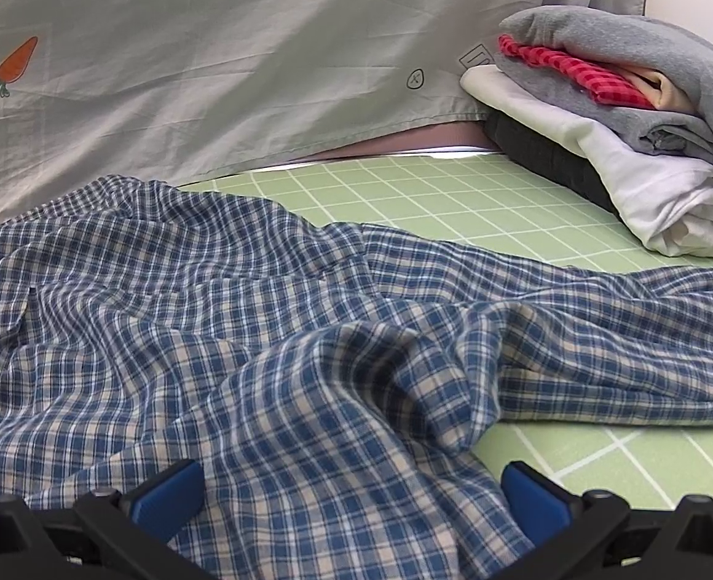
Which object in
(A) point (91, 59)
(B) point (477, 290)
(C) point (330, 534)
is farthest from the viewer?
(A) point (91, 59)

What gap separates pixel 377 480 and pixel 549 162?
17.12 inches

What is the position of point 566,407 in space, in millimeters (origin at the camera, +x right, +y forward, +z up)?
(83, 162, -44)

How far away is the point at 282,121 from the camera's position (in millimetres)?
456

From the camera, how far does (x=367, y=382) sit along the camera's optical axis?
0.449ft

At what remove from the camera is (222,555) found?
0.116 meters

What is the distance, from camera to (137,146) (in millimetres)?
416

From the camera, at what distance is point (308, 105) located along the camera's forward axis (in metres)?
0.459

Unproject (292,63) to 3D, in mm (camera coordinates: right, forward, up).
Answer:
(-65, 433, 237)

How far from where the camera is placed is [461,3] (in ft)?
1.482

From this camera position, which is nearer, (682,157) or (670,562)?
(670,562)

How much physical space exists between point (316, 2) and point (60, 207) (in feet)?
1.021

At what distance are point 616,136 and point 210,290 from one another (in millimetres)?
343

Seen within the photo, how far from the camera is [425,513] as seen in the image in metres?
0.119

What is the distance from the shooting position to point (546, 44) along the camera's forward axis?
0.382 meters

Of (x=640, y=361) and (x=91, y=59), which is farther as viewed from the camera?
(x=91, y=59)

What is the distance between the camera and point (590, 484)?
0.467 feet

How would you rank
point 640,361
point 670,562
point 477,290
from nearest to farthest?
point 670,562 → point 640,361 → point 477,290

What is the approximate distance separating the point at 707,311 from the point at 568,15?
30.9 cm

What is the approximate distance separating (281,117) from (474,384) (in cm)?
39.9

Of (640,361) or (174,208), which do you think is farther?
(174,208)

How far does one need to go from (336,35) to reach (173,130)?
0.194m

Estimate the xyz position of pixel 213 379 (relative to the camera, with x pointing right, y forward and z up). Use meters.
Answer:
(-0.052, 0.158, -0.031)
